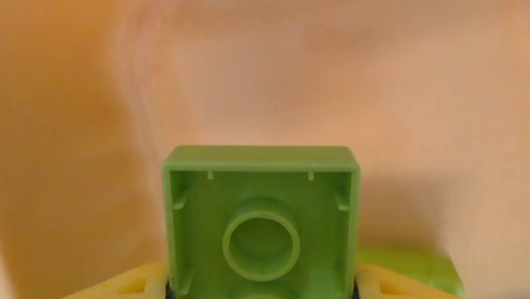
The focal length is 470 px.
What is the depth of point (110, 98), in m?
0.146
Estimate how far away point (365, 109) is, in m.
0.144
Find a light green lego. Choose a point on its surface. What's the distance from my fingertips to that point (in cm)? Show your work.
Where the fingertips would meet: at (268, 286), depth ≈ 9.3 cm
Light green lego: at (263, 217), depth ≈ 7.7 cm
Ahead = object depth - fingertip depth = 7.7 - 9.3 = -1.6 cm
Right of the fingertips ≈ -0.1 cm
Down from the fingertips ≈ -1.8 cm
Total distance = sqrt(ahead^2 + right^2 + down^2) = sqrt((-1.6)^2 + (-0.1)^2 + (-1.8)^2) = 2.4 cm
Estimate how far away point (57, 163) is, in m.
0.122
